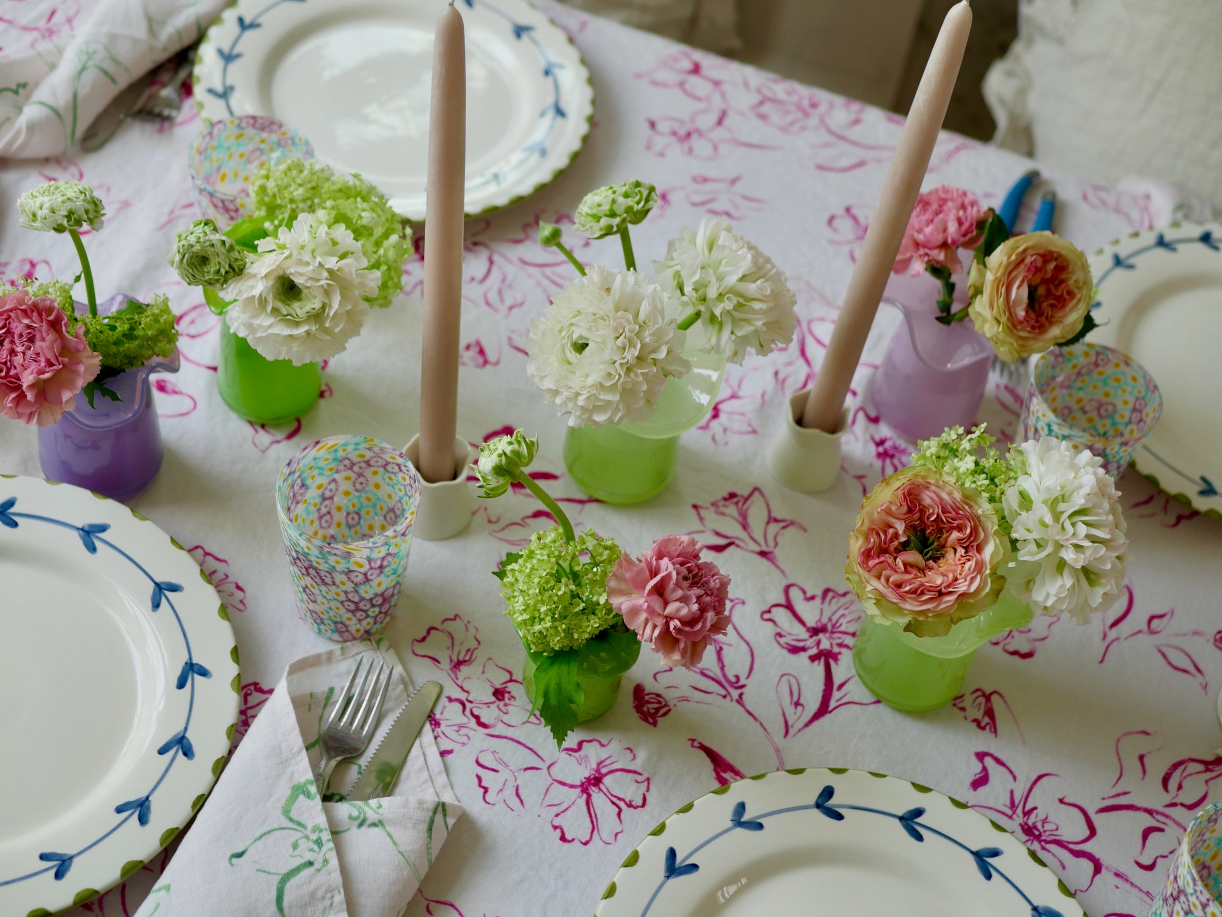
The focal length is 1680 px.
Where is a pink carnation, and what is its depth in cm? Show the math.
Location: (671, 598)
Edges: (641, 555), (706, 647)
Size in pixels = √((706 - 641)² + (647 - 555)²) = 113 px
True size ≈ 5.2 cm
Depth = focal length · true size / size in pixels = 1680 · 5.2 / 113 = 77.3 cm
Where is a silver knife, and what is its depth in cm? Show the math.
Location: (395, 744)
Edges: (359, 801), (435, 681)
Size in pixels = √((435 - 359)² + (801 - 681)²) = 142 px
True size ≈ 7.3 cm
Depth = focal length · true size / size in pixels = 1680 · 7.3 / 142 = 86.4 cm
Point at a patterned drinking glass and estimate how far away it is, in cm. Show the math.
Location: (347, 530)
Edges: (344, 638), (349, 435)
Size in pixels = √((349 - 344)² + (638 - 435)²) = 203 px
True size ≈ 10.8 cm
Depth = focal length · true size / size in pixels = 1680 · 10.8 / 203 = 89.4 cm
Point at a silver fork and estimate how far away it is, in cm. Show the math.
Location: (351, 720)
Edges: (318, 791), (381, 661)
Size in pixels = √((381 - 318)² + (791 - 661)²) = 144 px
True size ≈ 7.4 cm
Depth = focal length · true size / size in pixels = 1680 · 7.4 / 144 = 86.3 cm
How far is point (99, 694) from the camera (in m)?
0.854
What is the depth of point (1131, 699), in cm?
94.0
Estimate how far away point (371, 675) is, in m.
0.879
